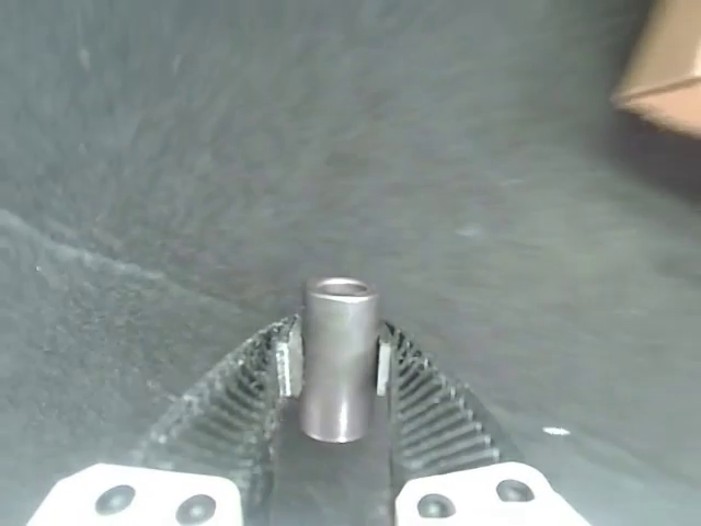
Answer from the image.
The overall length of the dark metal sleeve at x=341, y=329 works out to 1.6 inches.
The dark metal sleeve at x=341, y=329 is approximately 0.7 inches in width.
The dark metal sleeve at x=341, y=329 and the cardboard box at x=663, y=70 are 4.3 inches apart.
